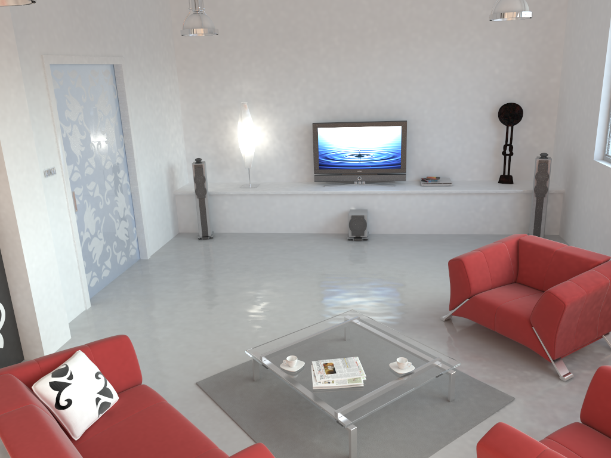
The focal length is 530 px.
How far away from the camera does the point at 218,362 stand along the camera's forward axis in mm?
4449

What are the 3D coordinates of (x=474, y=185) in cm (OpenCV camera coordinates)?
(240, -61, 752)

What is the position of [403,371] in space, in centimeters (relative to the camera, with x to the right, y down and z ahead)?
(68, 99, 367)

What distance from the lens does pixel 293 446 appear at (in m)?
3.42

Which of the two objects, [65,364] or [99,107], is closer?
[65,364]

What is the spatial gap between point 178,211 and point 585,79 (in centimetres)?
576

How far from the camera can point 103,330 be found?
509cm

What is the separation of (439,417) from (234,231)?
495 cm

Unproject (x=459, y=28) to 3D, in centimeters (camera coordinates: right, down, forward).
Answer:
(212, -276, 728)

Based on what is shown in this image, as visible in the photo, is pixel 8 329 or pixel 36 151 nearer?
pixel 8 329

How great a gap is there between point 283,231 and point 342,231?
2.86ft

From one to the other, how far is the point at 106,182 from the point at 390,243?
3728 mm

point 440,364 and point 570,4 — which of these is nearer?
point 440,364

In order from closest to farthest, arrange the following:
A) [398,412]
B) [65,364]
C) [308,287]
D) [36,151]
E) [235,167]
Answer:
[65,364]
[398,412]
[36,151]
[308,287]
[235,167]

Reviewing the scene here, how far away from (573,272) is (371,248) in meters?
2.96

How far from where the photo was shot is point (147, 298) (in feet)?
19.0

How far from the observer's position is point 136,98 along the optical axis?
6707 mm

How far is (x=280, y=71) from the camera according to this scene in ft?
25.6

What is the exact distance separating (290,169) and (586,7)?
4400 millimetres

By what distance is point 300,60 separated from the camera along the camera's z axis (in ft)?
25.3

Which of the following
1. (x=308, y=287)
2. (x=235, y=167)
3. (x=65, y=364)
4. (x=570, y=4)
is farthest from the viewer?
(x=235, y=167)

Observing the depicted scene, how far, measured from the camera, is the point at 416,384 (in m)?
3.54

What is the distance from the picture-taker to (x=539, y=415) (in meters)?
3.64
